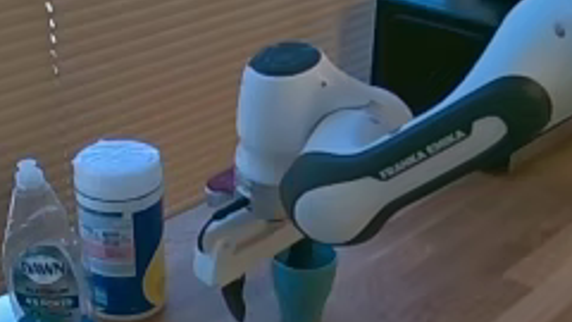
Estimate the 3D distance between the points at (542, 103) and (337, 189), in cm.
18.4
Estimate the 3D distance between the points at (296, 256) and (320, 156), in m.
0.288
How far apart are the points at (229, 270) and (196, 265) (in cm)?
3.7
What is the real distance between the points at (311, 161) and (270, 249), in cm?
22.1
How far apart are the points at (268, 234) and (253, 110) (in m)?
0.170
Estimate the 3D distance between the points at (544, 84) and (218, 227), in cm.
37.0
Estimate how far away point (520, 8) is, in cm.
78.5
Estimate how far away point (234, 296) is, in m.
1.102
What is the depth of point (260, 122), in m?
0.933
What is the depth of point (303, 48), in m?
0.927
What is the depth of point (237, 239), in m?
1.017
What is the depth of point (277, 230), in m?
1.059
